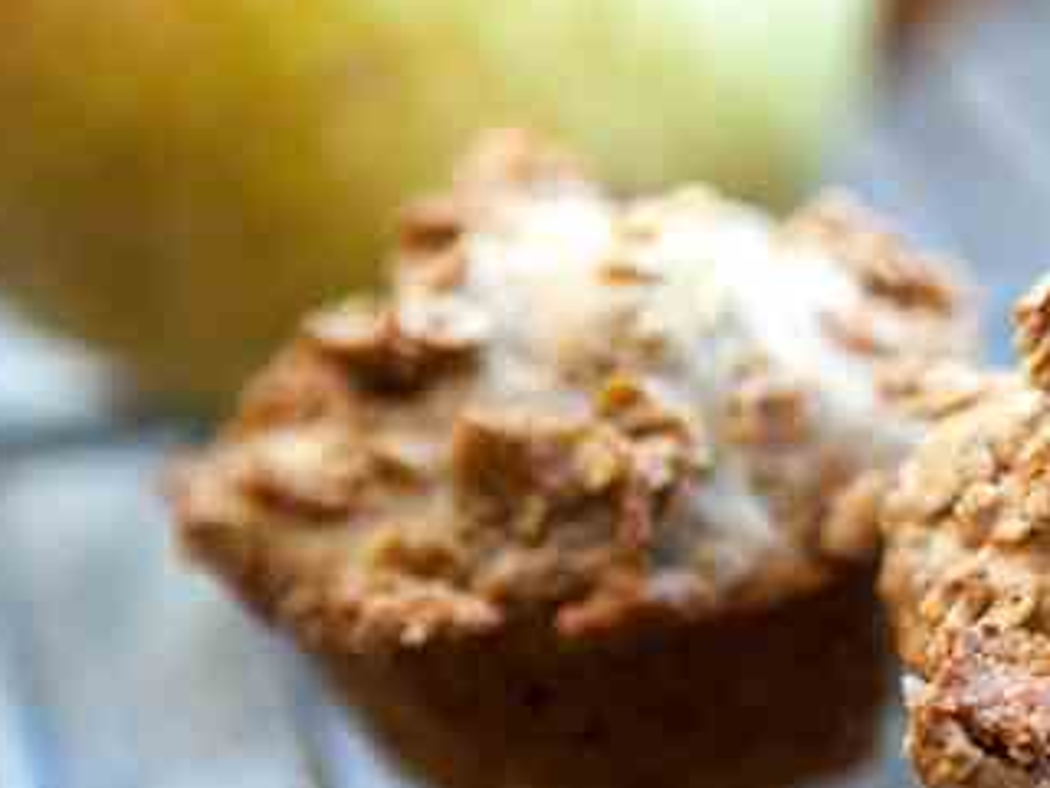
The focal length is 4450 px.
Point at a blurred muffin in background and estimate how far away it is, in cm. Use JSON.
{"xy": [595, 497], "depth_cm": 28.8}
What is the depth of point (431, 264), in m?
0.304
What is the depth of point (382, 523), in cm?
29.5
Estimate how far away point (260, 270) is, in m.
0.360
